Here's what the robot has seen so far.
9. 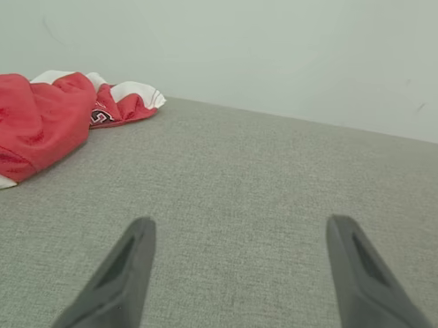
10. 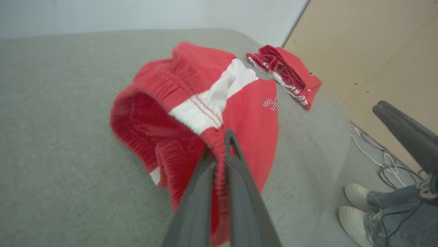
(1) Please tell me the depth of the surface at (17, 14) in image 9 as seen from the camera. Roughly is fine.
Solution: The distance between the lens and the surface at (17, 14) in image 9 is 68 cm.
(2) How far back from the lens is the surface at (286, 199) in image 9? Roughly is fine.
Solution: The surface at (286, 199) in image 9 appears at a camera distance of 32 cm.
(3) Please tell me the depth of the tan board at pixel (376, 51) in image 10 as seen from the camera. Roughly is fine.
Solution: Relative to the camera, the tan board at pixel (376, 51) in image 10 sits at a depth of 89 cm.
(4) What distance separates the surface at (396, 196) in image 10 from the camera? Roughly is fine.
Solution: The surface at (396, 196) in image 10 is at a depth of 57 cm.
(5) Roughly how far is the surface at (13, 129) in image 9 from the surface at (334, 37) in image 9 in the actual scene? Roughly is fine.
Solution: The real-world distance between the surface at (13, 129) in image 9 and the surface at (334, 37) in image 9 is approximately 48 cm.
